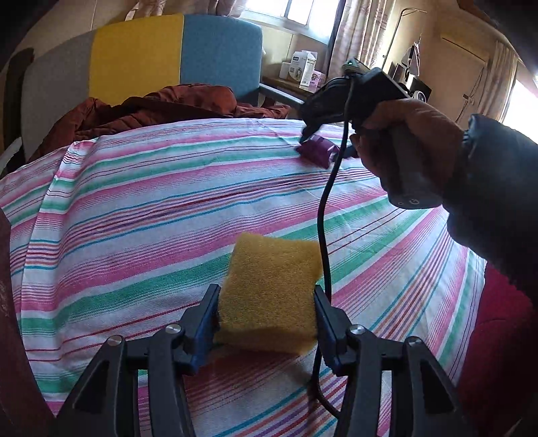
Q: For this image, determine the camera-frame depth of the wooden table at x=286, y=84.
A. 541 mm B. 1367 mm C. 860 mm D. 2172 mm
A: C.
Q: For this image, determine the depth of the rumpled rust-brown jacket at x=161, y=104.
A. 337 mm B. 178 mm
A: A.
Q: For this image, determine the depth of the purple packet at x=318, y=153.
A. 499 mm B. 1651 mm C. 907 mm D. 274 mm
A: D.
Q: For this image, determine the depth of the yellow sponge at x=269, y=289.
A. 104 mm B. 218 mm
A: A.
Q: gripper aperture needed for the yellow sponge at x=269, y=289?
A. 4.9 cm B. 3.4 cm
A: A.
